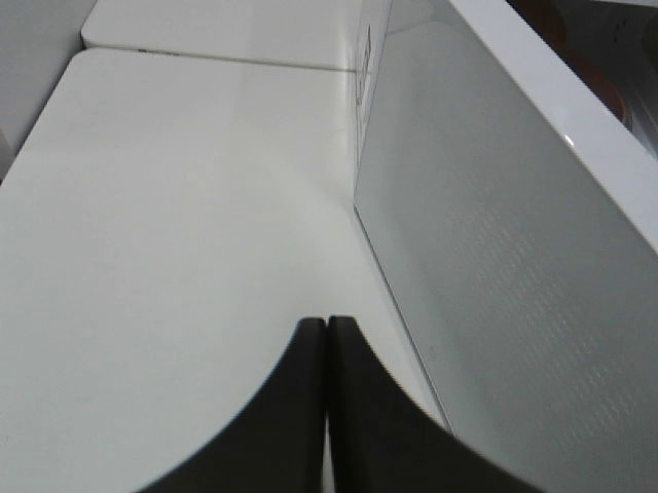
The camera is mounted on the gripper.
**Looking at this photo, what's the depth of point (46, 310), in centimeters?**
41.3

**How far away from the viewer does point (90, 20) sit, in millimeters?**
667

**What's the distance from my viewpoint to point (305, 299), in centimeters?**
43.7

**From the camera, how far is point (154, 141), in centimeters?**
54.2

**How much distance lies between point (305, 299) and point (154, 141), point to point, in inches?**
9.8

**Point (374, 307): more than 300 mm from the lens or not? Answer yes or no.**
Yes

